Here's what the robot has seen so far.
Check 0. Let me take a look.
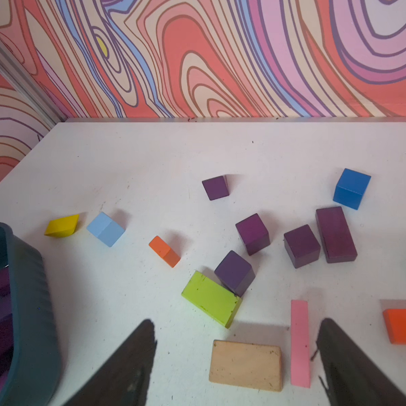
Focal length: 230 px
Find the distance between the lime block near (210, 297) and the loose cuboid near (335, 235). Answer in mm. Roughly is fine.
152 millimetres.
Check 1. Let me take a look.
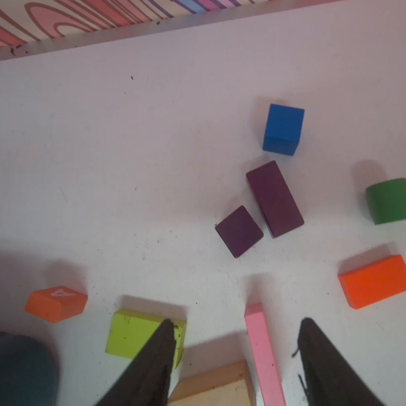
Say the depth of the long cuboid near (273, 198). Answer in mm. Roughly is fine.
200 millimetres.
